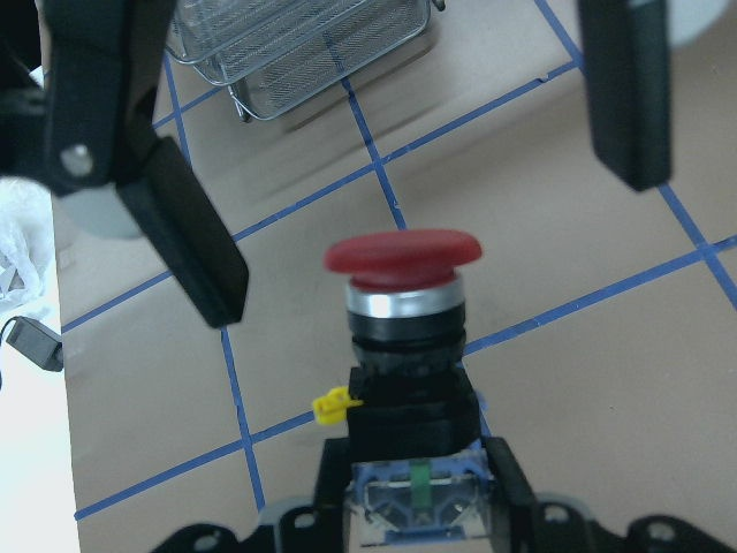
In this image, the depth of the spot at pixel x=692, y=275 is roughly 46.1 cm.
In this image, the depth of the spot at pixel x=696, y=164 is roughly 48.8 cm.
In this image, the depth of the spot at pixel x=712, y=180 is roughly 47.9 cm.
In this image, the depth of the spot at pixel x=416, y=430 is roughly 12.7 cm.
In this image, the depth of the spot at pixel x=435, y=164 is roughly 58.3 cm.
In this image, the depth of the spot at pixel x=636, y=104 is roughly 9.7 cm.
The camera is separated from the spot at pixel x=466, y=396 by 13.1 cm.
